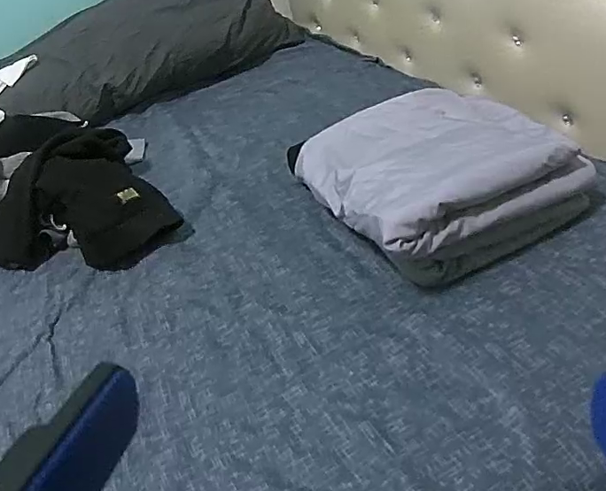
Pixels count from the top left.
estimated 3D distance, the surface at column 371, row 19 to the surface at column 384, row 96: 20.1 cm.
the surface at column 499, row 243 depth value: 53.6 cm.
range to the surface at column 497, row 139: 55.8 cm.
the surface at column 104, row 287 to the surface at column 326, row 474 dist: 40.0 cm.
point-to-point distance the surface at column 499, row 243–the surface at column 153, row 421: 38.8 cm.
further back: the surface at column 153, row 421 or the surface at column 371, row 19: The surface at column 371, row 19.
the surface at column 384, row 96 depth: 94.7 cm.
